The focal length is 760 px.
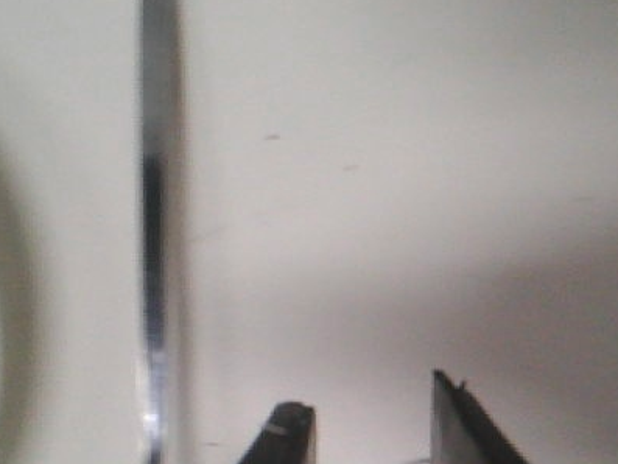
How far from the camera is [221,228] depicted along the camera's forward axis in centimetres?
19.6

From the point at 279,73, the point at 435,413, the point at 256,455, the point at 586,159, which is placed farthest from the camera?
the point at 279,73

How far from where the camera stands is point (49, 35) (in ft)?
0.68

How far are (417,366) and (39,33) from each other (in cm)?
13.1

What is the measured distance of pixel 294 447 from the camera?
0.315 feet

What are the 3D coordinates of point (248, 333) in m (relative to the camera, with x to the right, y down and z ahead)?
(-0.015, 0.026, 0.194)

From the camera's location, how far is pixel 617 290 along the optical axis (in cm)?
17.0

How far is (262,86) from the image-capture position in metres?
0.19

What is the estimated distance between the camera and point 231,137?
0.20 metres

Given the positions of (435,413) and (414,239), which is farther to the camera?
(414,239)

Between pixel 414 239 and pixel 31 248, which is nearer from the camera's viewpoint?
pixel 414 239

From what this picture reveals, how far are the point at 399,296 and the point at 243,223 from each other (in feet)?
0.14

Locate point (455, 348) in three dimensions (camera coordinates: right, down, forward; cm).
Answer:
(3.5, 2.8, 18.0)

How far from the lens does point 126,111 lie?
0.20 m

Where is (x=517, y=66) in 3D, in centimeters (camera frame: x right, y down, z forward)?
(4.8, -3.8, 17.5)

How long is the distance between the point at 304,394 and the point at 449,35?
0.308 feet

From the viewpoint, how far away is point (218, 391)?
19.6 centimetres

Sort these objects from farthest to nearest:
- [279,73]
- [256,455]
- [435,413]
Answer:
[279,73] → [435,413] → [256,455]

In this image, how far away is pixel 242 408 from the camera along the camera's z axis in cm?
19.5

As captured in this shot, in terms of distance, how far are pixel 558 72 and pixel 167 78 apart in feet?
0.32

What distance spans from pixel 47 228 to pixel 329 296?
7.8 cm

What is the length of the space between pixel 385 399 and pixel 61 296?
8.9 centimetres

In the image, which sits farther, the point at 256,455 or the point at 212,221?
the point at 212,221
